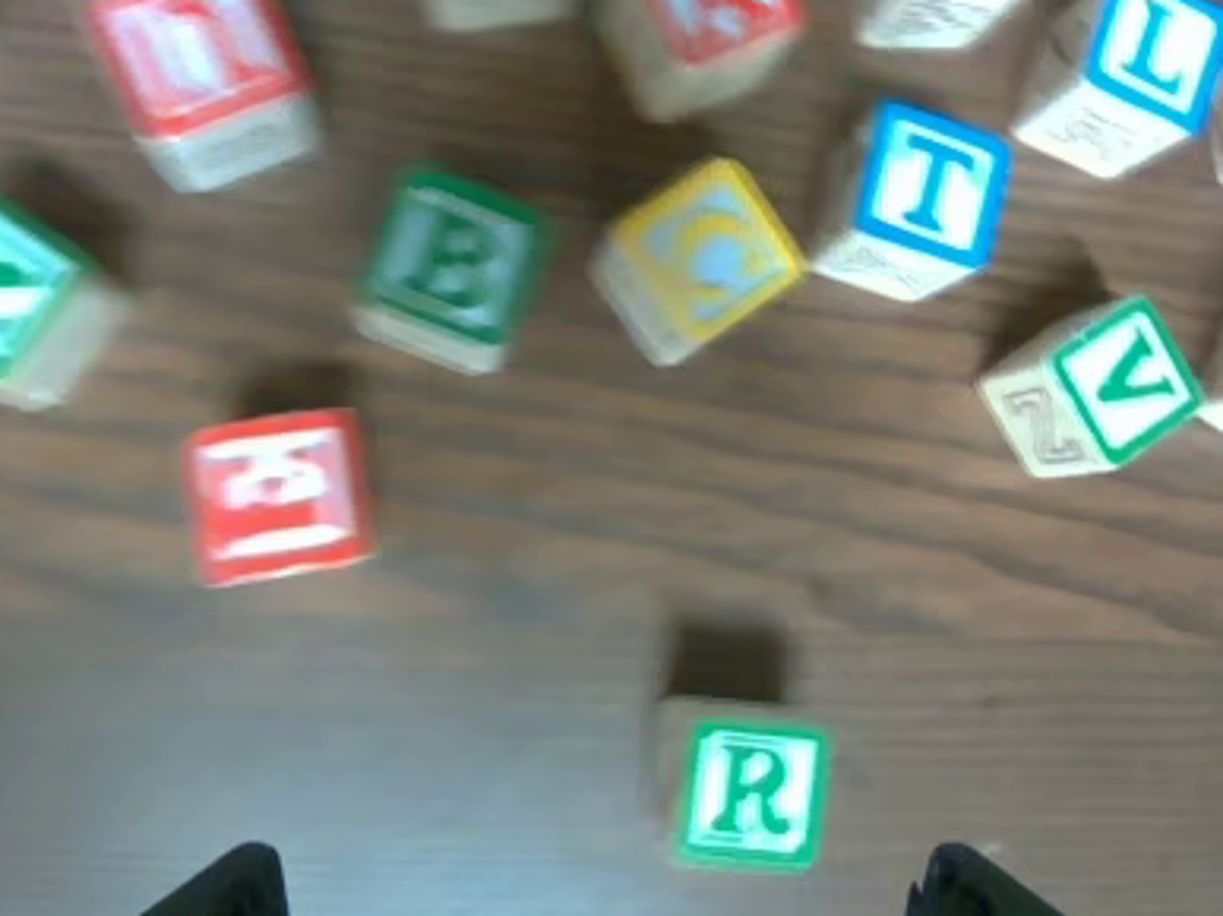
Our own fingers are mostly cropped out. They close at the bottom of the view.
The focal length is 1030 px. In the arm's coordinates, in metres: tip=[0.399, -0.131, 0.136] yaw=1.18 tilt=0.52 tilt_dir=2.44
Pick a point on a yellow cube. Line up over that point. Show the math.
Yellow cube: at (699, 257)
Spot straight below the gripper: (478, 714)
Gap right in the image ≈ 0.042 m
Gap up in the image ≈ 0.097 m
Image right, in the arm's axes = (cos(yaw), sin(yaw)) = (cos(1.18), sin(1.18)) = (0.381, 0.925)
Image up, in the arm's axes = (-sin(yaw), cos(yaw)) = (-0.925, 0.381)
Move = gap right × image right + gap up × image up = 0.042 × (0.381, 0.925) + 0.097 × (-0.925, 0.381) = (-0.074, 0.076) m
New position = tip + move = (0.399, -0.131) + (-0.074, 0.076) = (0.325, -0.055) m
Distance to move = √((-0.074)² + 0.076²) = 0.106 m
Lined up before moving (within 0.02 m)? 0.106 ≥ 0.02, so no
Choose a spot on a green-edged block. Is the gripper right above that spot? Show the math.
Green-edged block: at (756, 772)
Spot straight below the gripper: (478, 714)
Gap right in the image ≈ 0.055 m
Gap up in the image ≈ -0.009 m
Image right, in the arm's axes = (cos(yaw), sin(yaw)) = (cos(1.18), sin(1.18)) = (0.381, 0.925)
Image up, in the arm's axes = (-sin(yaw), cos(yaw)) = (-0.925, 0.381)
Move = gap right × image right + gap up × image up = 0.055 × (0.381, 0.925) + (-0.009) × (-0.925, 0.381) = (0.029, 0.047) m
New position = tip + move = (0.399, -0.131) + (0.029, 0.047) = (0.428, -0.084) m
Distance to move = √(0.029² + 0.047²) = 0.055 m
Lined up (within 0.02 m)? 0.055 ≥ 0.02, so no
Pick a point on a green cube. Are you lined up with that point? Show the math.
Green cube: at (453, 273)
Spot straight below the gripper: (478, 714)
Gap right in the image ≈ -0.008 m
Gap up in the image ≈ 0.091 m
Image right, in the arm's axes = (cos(yaw), sin(yaw)) = (cos(1.18), sin(1.18)) = (0.381, 0.925)
Image up, in the arm's axes = (-sin(yaw), cos(yaw)) = (-0.925, 0.381)
Move = gap right × image right + gap up × image up = -0.008 × (0.381, 0.925) + 0.091 × (-0.925, 0.381) = (-0.087, 0.027) m
New position = tip + move = (0.399, -0.131) + (-0.087, 0.027) = (0.312, -0.104) m
Distance to move = √((-0.087)² + 0.027²) = 0.091 m
Lined up (within 0.02 m)? 0.091 ≥ 0.02, so no
